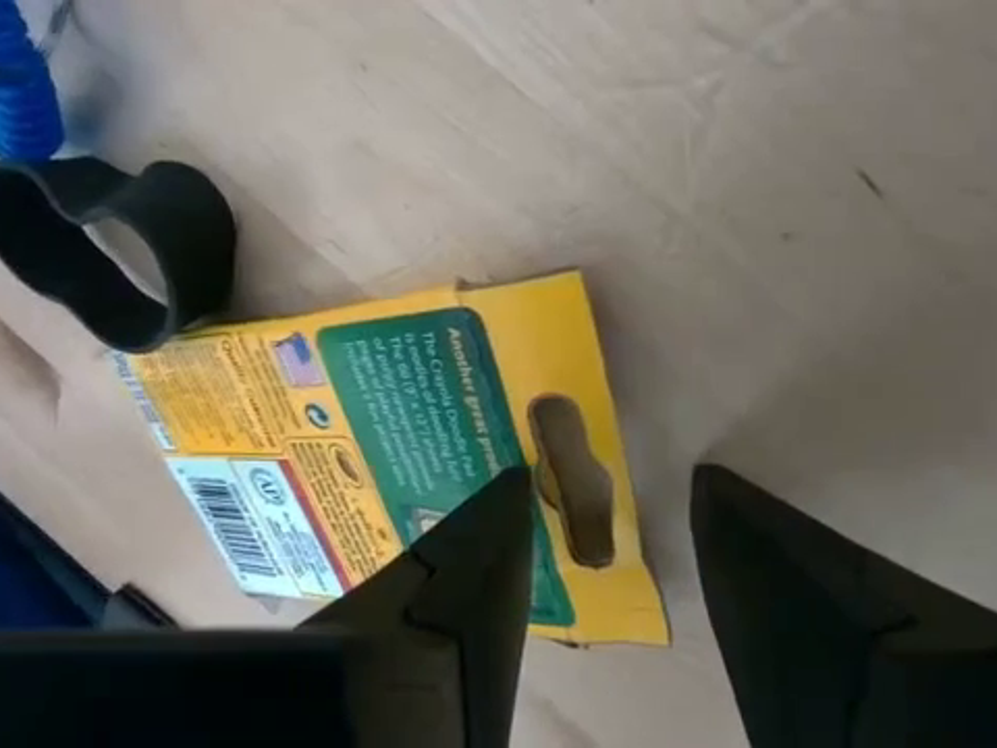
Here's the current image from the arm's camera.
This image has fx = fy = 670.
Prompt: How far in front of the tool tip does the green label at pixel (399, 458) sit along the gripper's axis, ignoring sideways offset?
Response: 0.9 cm.

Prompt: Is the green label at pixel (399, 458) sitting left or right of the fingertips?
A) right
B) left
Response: B

